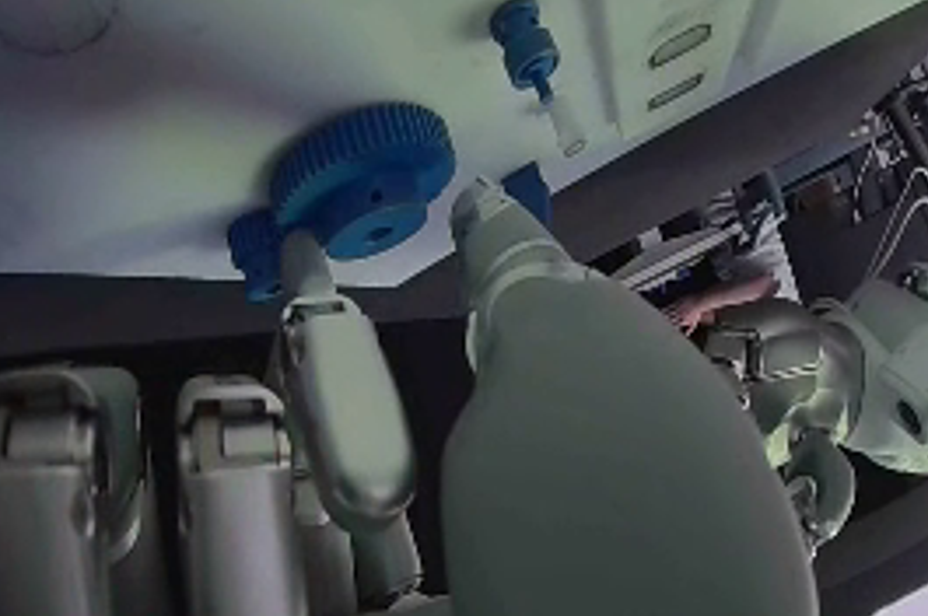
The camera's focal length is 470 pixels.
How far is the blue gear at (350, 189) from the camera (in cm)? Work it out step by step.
Physical span ≈ 5.6 cm
Edges: (276, 226), (449, 140)
Span in pixels = sqrt((449 - 276)^2 + (226 - 140)^2) = 193 px
Distance = focal length * physical span / span in pixels = 470 * 5.6 / 193 = 13.6 cm
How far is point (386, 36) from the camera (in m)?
0.102
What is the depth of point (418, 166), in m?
0.137
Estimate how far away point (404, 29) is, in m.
0.102
